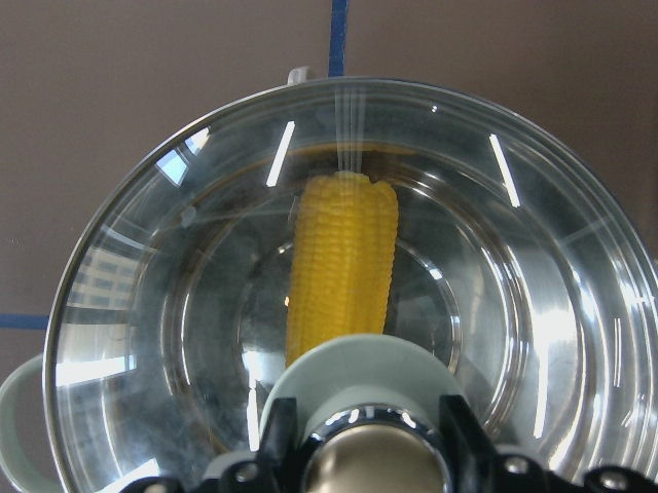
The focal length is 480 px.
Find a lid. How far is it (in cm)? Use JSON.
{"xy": [524, 281], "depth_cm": 24.4}
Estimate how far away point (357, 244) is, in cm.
22.0
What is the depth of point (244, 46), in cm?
30.8
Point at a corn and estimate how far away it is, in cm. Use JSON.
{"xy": [345, 228], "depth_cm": 22.0}
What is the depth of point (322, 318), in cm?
22.4
